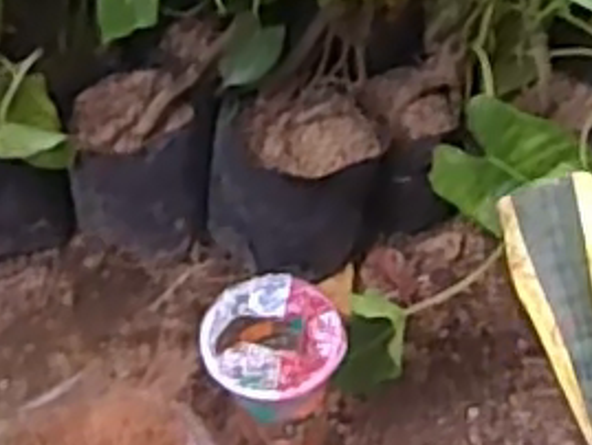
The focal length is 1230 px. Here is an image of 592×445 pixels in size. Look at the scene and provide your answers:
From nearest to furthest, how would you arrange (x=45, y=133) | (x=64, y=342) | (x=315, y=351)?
(x=315, y=351), (x=45, y=133), (x=64, y=342)

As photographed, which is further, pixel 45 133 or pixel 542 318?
pixel 45 133

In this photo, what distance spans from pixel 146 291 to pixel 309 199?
6.70 inches

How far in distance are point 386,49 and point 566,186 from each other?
451mm

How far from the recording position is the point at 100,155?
949mm

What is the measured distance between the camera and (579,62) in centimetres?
94.4

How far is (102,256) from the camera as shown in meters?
1.050

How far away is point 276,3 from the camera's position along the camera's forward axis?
964mm

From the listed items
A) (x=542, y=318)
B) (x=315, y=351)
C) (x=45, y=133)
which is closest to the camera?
(x=542, y=318)

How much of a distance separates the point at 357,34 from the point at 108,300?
296 millimetres

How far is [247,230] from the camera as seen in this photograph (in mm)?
967

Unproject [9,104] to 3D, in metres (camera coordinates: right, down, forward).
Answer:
(-0.204, -0.084, 0.903)

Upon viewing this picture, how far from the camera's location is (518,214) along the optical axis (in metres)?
0.566

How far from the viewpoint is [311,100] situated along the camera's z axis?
0.960 meters

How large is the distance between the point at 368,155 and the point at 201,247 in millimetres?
171

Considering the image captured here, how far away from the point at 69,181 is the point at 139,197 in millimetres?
67

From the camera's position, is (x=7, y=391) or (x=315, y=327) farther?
(x=7, y=391)

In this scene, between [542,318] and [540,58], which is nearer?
[542,318]

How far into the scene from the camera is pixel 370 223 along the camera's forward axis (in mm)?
1020

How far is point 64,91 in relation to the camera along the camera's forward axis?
41.52 inches

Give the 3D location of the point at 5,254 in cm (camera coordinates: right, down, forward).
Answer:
(-23.9, 2.7, 103.2)

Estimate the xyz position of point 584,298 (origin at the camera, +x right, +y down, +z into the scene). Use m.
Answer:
(0.127, 0.033, 0.535)

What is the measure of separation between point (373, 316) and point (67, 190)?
12.90 inches
